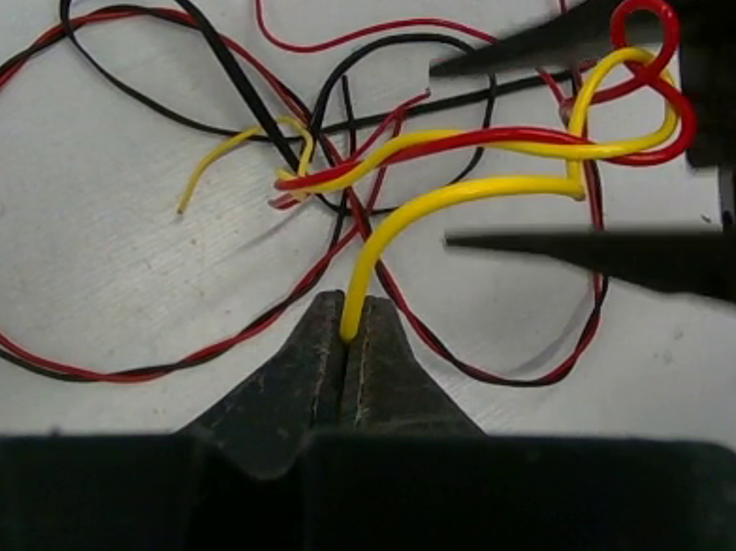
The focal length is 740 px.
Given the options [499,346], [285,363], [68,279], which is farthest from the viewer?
[499,346]

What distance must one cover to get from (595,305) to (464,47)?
16.3 centimetres

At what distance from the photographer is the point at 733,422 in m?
0.43

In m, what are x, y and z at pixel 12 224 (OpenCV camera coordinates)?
(-0.167, -0.024, 0.347)

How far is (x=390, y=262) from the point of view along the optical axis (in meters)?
0.39

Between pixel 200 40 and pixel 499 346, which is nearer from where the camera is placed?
pixel 200 40

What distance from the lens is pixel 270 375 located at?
4.07 inches

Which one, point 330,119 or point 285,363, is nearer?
point 285,363

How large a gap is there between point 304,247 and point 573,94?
0.18 m

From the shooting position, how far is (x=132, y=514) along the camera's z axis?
0.04m

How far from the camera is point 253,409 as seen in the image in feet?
0.30

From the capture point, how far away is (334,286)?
383 mm

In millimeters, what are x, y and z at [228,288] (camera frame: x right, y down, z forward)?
(-69, 6, 370)

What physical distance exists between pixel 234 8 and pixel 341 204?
118 mm

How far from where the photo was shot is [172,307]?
1.189 ft

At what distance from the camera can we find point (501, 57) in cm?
20.5

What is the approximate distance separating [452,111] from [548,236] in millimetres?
222

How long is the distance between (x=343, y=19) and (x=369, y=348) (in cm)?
32.0

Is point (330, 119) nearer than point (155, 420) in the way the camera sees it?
No

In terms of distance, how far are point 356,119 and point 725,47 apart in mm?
224

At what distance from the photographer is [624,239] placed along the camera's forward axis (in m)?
0.18

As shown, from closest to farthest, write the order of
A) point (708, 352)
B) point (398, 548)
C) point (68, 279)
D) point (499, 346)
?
point (398, 548)
point (68, 279)
point (499, 346)
point (708, 352)

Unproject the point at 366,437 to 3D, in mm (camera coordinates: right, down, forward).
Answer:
(0, 8, 37)
